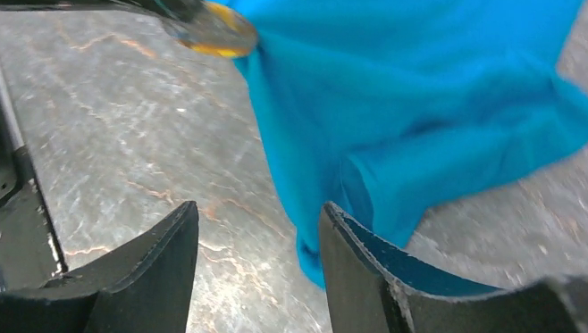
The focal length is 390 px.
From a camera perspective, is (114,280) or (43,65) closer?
(114,280)

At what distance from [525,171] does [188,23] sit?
0.751 ft

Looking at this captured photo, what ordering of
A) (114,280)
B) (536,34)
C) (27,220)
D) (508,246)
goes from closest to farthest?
(114,280) < (508,246) < (536,34) < (27,220)

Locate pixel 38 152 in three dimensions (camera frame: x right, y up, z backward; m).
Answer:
(-0.266, 0.015, -0.379)

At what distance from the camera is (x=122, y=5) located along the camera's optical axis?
5.45 inches

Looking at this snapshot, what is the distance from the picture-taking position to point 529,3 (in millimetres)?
293

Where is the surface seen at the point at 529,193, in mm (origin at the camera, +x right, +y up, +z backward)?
(149, -17, -258)

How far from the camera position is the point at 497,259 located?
249mm

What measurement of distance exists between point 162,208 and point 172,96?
0.362ft

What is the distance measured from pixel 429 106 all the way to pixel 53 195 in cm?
34.1

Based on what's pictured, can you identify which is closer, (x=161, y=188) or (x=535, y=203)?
(x=535, y=203)

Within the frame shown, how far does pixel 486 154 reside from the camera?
0.824 feet

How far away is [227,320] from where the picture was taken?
0.897 feet

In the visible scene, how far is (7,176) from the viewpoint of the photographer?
0.365 metres

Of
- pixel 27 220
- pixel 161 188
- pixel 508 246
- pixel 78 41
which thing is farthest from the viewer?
pixel 78 41

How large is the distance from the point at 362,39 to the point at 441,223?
0.474ft

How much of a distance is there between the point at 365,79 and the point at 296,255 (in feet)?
0.428

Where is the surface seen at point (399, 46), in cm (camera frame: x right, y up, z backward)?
(7.7, 8.9, -29.4)

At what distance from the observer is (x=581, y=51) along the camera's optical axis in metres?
0.283

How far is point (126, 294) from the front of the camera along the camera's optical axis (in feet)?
0.220

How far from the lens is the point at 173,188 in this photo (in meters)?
0.323

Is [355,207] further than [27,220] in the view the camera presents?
No

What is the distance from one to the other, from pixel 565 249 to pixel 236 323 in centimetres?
21.3
